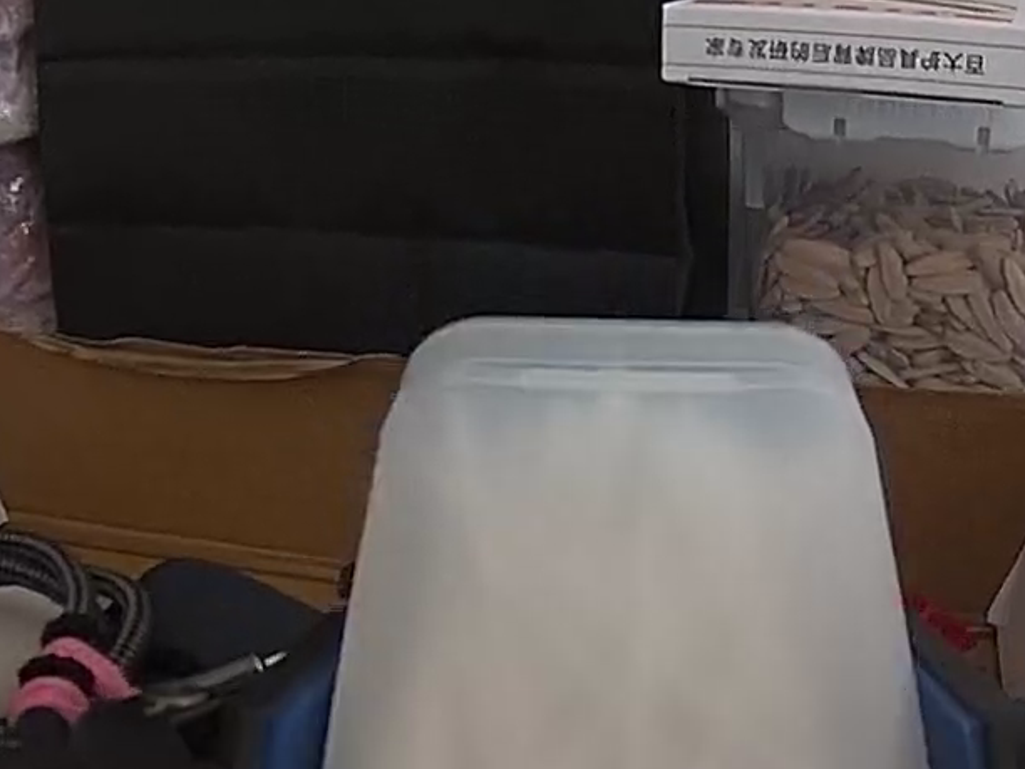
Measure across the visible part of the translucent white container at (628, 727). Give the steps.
Actual size ≈ 5.3 cm
Opposite edges: (343, 652), (910, 656)
Size in pixels = √((910 − 343)² + (656 − 652)²) = 567 px
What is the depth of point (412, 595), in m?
0.115
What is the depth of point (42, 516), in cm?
34.9
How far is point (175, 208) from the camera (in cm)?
44.0
